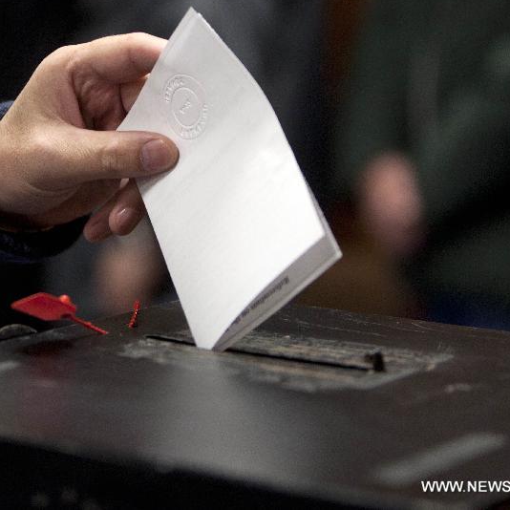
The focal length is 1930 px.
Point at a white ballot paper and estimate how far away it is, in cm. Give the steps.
Position in the image: (227, 189)
Edge pixels: (184, 17), (259, 324)
Span in the image = sqrt((259 - 184)**2 + (324 - 17)**2) = 316 px
True span ~ 15.3 cm
Depth = focal length * true span / span in the image = 1930 * 15.3 / 316 = 93.4 cm
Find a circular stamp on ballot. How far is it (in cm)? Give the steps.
Position in the image: (185, 106)
Edge pixels: (178, 74), (193, 138)
Span in the image = sqrt((193 - 178)**2 + (138 - 74)**2) = 66 px
True span ~ 3.3 cm
Depth = focal length * true span / span in the image = 1930 * 3.3 / 66 = 96.5 cm
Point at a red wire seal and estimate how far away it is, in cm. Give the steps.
Position in the image: (60, 309)
Edge pixels: (11, 303), (135, 322)
Span in the image = sqrt((135 - 11)**2 + (322 - 303)**2) = 125 px
True span ~ 6.5 cm
Depth = focal length * true span / span in the image = 1930 * 6.5 / 125 = 100.4 cm
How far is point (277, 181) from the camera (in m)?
0.909
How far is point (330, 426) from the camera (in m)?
0.815
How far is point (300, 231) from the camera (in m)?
0.887
